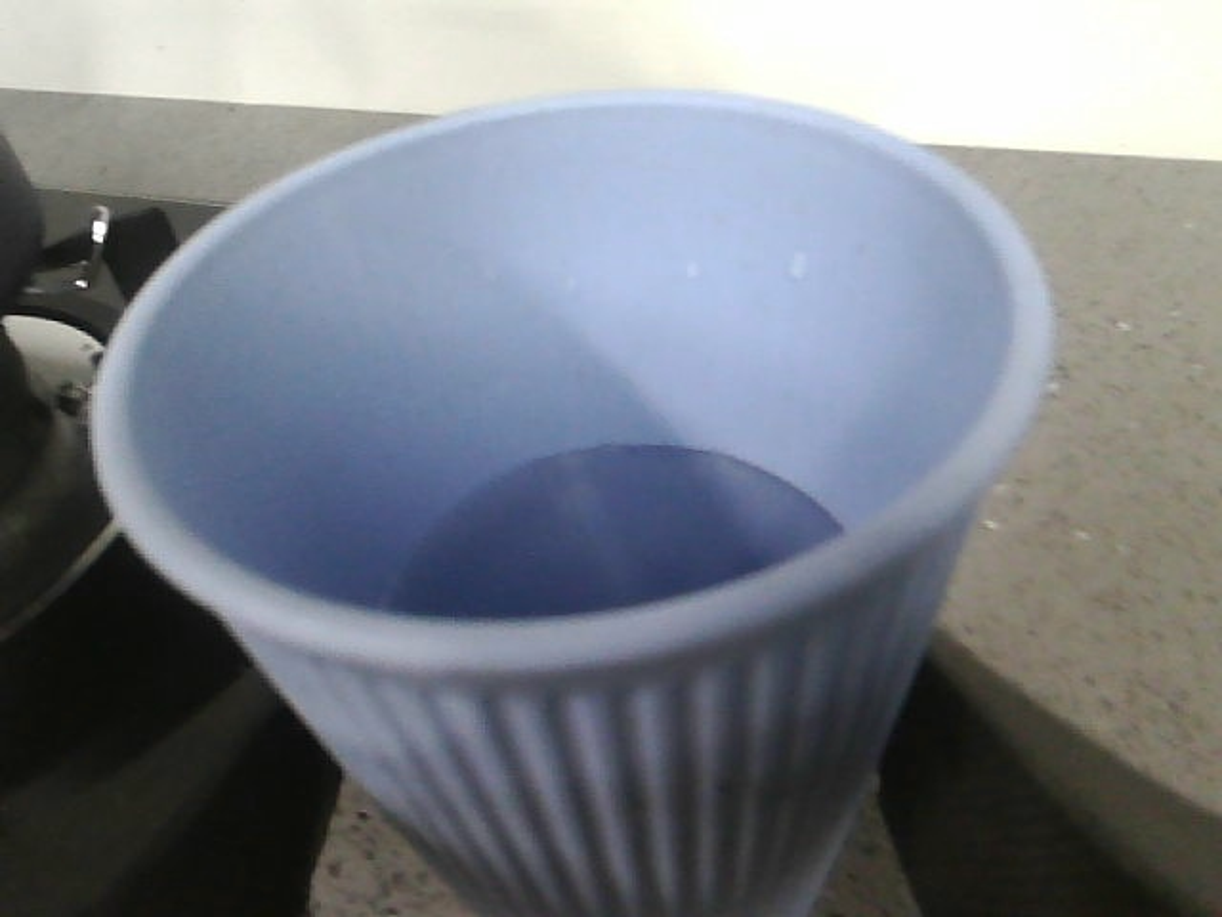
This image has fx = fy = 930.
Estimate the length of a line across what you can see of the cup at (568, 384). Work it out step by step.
Physical size ≈ 8.4 cm
Endpoints: (382, 808), (696, 94)
Size in the image = √((696 - 382)² + (808 - 94)²) = 780 px
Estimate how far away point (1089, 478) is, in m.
0.251
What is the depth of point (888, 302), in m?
0.102
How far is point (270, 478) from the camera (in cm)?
10.1
